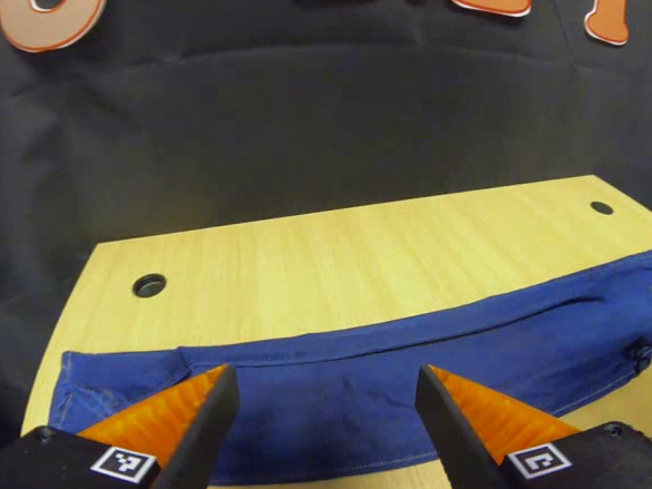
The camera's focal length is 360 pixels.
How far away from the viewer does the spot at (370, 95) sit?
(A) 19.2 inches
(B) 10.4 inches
(A) 19.2 inches
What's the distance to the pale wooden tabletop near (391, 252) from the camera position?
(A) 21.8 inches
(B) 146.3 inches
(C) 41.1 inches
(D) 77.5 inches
(A) 21.8 inches
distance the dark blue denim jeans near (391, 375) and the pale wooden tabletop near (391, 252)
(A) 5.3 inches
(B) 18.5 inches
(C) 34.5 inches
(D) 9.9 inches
(D) 9.9 inches
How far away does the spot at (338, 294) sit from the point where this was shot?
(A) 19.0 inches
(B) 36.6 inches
(A) 19.0 inches
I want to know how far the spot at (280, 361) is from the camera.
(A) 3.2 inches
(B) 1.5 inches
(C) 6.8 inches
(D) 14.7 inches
(D) 14.7 inches
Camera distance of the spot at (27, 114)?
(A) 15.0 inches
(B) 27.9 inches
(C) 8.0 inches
(A) 15.0 inches
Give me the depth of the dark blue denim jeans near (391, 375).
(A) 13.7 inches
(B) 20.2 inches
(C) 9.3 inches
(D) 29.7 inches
(A) 13.7 inches
